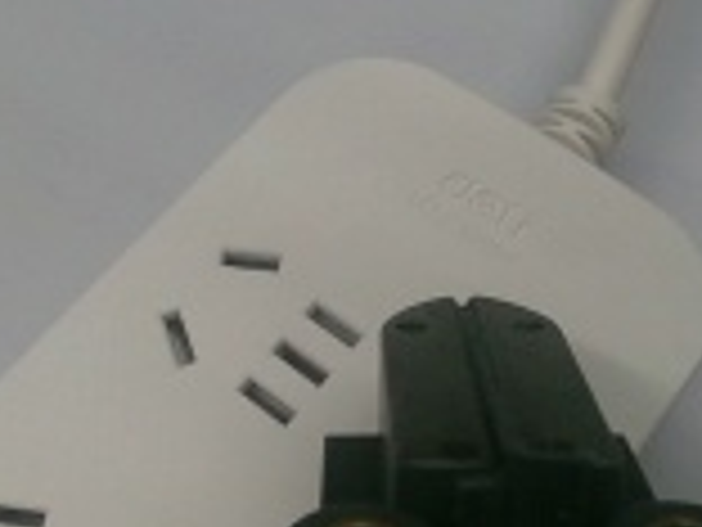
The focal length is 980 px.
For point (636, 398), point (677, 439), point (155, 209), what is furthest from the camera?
point (155, 209)

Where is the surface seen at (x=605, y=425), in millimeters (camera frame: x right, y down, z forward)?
(20, 13, 77)

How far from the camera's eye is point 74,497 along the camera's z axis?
0.364ft

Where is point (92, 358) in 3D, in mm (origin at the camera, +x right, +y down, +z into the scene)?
(-31, 12, 119)

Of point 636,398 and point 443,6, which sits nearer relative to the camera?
point 636,398

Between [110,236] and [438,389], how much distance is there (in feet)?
0.31

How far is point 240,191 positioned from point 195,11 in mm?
68

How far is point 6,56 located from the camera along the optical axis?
0.18 meters

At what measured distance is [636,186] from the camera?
0.16 metres

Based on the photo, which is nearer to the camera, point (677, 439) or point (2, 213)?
point (677, 439)

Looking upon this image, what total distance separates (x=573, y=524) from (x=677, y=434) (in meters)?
0.08

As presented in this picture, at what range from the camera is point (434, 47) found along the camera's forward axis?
0.18m

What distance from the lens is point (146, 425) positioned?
11.5cm

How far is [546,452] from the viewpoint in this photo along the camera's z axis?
0.07 meters

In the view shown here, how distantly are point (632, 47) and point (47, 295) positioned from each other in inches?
3.95

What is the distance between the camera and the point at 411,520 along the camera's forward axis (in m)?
0.07

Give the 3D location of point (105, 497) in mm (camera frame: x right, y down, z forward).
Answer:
(-28, 27, 111)

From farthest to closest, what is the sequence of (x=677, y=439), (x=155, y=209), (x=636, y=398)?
(x=155, y=209) → (x=677, y=439) → (x=636, y=398)

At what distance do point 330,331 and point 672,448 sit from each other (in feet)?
0.19

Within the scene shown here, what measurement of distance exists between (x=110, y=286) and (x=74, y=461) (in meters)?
0.02

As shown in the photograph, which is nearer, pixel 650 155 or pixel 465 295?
pixel 465 295

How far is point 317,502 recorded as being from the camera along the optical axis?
0.11m

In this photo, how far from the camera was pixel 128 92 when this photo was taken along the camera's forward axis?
0.18 metres
